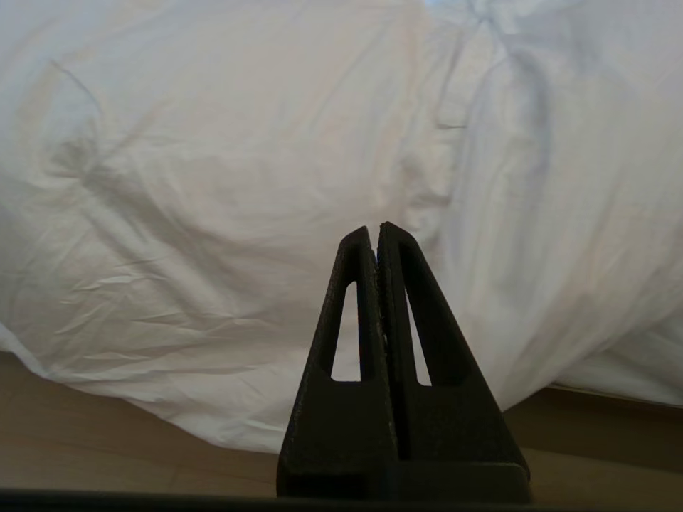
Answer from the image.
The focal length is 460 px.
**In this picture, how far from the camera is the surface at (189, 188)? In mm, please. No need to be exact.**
approx. 412 mm

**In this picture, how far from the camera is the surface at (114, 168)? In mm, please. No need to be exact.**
approx. 422 mm

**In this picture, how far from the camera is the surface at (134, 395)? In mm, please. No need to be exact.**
approx. 497 mm

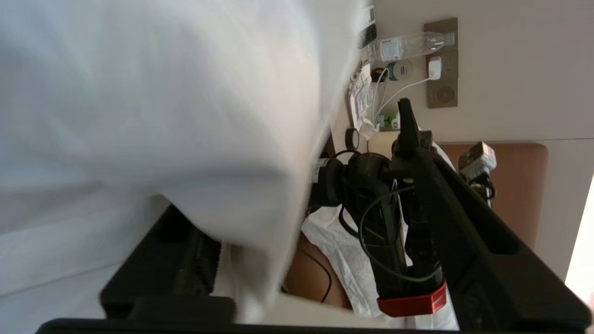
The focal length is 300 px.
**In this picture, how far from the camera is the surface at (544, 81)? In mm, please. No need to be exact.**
approx. 813 mm

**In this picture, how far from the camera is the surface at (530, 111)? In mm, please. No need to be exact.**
approx. 850 mm

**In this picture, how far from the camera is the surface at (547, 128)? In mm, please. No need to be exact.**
approx. 848 mm

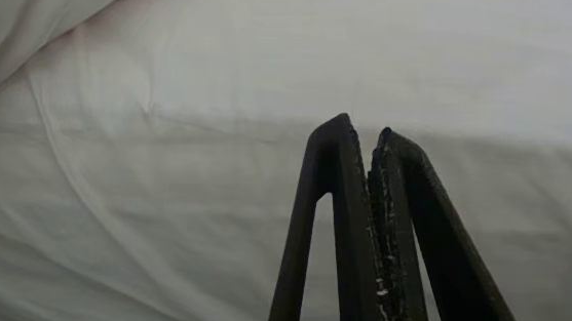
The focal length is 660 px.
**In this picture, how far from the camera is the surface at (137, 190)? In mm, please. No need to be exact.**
approx. 372 mm

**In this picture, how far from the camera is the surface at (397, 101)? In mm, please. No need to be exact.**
approx. 339 mm

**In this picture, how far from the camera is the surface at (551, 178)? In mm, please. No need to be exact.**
approx. 330 mm

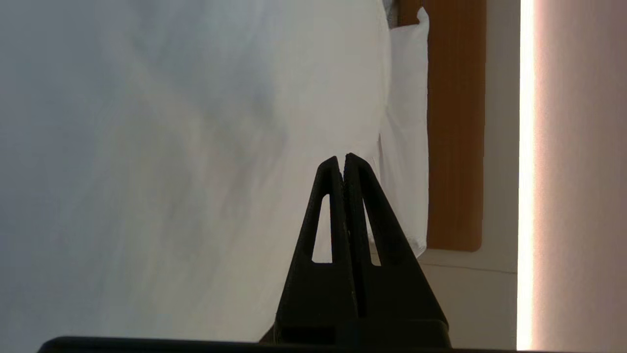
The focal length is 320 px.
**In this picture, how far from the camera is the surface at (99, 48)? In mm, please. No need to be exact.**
approx. 114 mm

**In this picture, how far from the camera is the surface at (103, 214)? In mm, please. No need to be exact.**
approx. 115 mm

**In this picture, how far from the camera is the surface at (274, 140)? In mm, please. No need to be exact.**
approx. 205 mm

